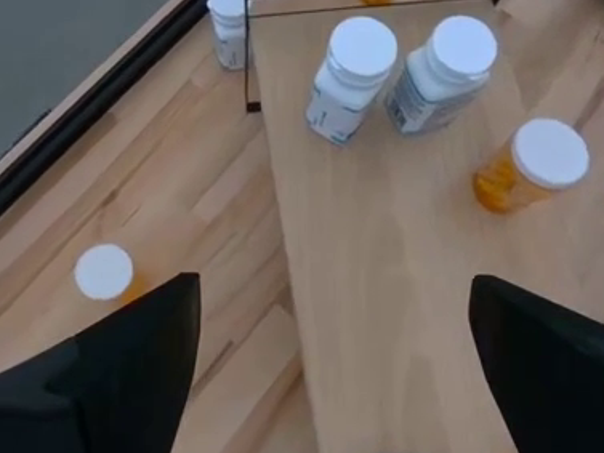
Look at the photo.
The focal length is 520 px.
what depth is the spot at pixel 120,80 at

About 51.2 centimetres

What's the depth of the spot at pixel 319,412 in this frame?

About 32.1 centimetres

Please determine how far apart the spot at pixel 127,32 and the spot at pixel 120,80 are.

About 107.3 centimetres

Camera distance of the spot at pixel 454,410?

About 32.9 centimetres

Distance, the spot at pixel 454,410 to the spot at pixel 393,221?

About 12.7 centimetres

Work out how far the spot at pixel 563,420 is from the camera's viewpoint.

About 7.8 centimetres

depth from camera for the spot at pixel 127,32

About 145.4 centimetres

